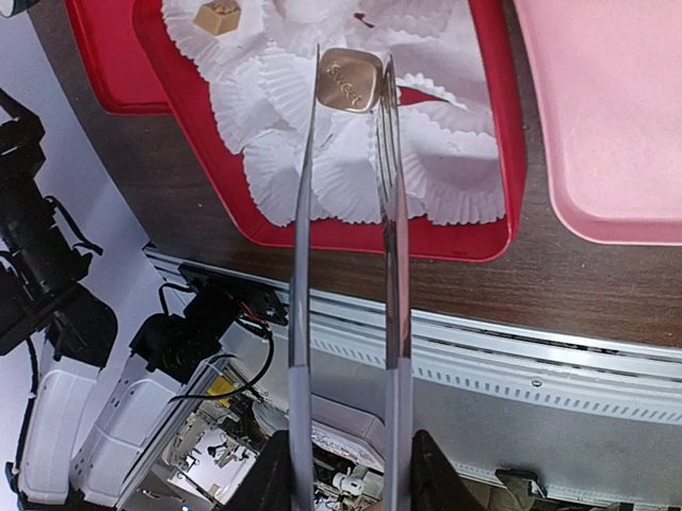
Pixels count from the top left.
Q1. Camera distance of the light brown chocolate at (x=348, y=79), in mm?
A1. Roughly 113 millimetres.

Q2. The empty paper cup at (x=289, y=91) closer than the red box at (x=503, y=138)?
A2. No.

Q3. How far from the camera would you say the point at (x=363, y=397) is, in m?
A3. The depth is 0.535 metres.

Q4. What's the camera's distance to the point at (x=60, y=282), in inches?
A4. 10.3 inches or so.

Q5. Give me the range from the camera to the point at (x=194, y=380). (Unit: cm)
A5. The point at (x=194, y=380) sits about 69.4 centimetres away.

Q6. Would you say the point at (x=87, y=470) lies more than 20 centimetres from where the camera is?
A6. Yes.

